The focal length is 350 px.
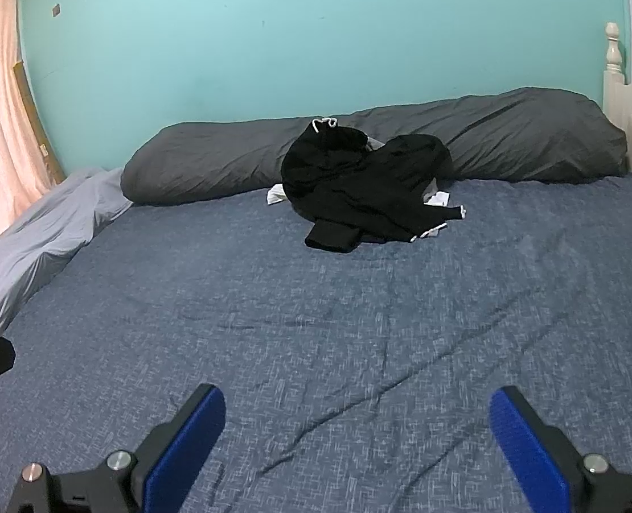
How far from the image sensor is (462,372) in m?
0.462

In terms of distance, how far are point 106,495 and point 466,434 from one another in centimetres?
42.6

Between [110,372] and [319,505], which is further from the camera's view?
[110,372]

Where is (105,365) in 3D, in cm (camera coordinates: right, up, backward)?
(-44.6, -21.0, -60.7)

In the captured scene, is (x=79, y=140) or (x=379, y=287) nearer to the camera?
(x=379, y=287)

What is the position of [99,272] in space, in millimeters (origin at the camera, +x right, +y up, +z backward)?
(-686, -32, -956)

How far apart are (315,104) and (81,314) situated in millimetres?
1054

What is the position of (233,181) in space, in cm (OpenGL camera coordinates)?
(-27.4, 24.7, -111.7)

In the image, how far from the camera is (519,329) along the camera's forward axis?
499mm

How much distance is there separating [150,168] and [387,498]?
1248 mm

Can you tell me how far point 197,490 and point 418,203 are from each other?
2.416 ft

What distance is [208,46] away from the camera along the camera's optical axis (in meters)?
1.159

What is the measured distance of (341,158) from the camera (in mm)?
925

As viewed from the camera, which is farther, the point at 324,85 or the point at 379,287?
the point at 324,85

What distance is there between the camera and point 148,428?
1.541ft

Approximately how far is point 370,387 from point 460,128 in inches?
33.11

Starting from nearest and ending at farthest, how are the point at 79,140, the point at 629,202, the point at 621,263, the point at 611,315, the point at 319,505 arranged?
the point at 319,505 < the point at 611,315 < the point at 621,263 < the point at 629,202 < the point at 79,140

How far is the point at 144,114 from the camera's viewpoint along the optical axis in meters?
1.338

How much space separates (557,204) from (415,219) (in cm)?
40.1

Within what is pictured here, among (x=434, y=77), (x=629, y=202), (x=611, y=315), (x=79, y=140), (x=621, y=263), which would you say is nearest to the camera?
(x=611, y=315)

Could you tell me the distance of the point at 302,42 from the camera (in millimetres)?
1118

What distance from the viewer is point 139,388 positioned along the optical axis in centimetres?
54.5

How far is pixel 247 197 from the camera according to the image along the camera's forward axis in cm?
114.8
